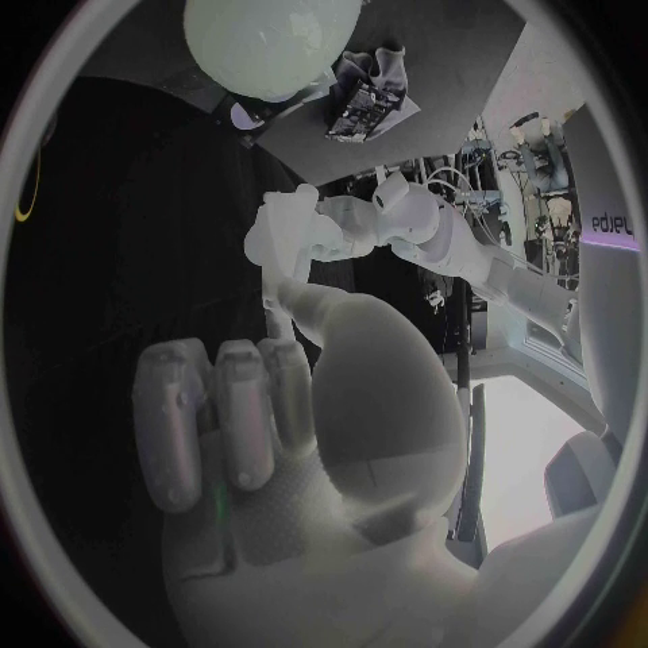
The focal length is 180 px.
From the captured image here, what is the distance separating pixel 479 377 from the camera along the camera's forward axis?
1.846m

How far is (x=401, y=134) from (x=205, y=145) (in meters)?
0.677

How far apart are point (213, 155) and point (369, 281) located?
260.8 centimetres

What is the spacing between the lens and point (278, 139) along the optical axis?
0.369m

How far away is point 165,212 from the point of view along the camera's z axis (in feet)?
1.238

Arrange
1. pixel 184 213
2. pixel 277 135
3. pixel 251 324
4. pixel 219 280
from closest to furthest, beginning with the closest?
pixel 277 135 < pixel 184 213 < pixel 219 280 < pixel 251 324

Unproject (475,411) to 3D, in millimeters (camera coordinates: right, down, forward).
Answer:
(449, 201, 383)

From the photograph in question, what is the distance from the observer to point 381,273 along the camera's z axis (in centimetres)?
270.0

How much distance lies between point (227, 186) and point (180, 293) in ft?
1.318

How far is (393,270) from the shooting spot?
102.47 inches

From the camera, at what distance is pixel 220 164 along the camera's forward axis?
0.551 m

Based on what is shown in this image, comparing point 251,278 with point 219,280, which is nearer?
point 219,280

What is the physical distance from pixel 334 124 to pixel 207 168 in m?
0.487

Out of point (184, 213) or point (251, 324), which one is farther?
point (251, 324)

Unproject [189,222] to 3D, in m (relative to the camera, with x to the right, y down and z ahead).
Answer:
(-0.416, -0.261, 0.460)

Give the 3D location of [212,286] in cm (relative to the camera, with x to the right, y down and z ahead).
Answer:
(-37.0, -10.2, 56.1)

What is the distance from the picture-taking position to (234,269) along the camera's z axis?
65.6 cm

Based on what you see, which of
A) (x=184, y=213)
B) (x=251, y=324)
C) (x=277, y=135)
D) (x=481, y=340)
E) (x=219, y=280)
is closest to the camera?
(x=277, y=135)

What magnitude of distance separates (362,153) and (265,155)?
62.2cm

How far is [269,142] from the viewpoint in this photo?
14.57 inches

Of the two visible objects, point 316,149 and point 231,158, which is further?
point 231,158

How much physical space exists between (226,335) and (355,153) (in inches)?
26.44

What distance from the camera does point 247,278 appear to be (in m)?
0.726
